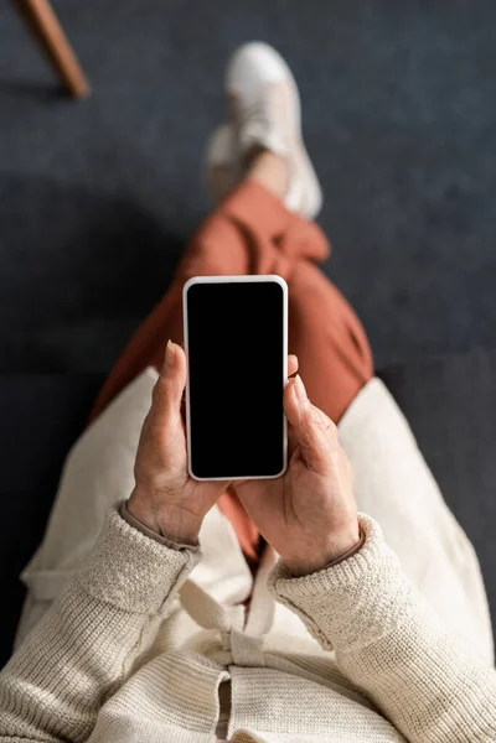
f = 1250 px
When you look at this picture and think about how far things are from the camera, which would you say is nearer, the terracotta pants or the sweater cuff seen at (350,593)?
Answer:
the sweater cuff
What does the smartphone measure across in cm?
Answer:
approximately 7.4 centimetres
Can you tell whether the sweater cuff seen at (350,593) is broader than 20 centimetres?
Answer:
no
The smartphone — real length in cm?
Answer:
approximately 15.0 centimetres
Looking at the picture, what's the actual width of the white sneaker seen at (263,126) in cm?
Answer:
approximately 11.4 centimetres
Which sits in front relative to the camera, the smartphone or the white sneaker seen at (263,126)?
Answer:
the smartphone
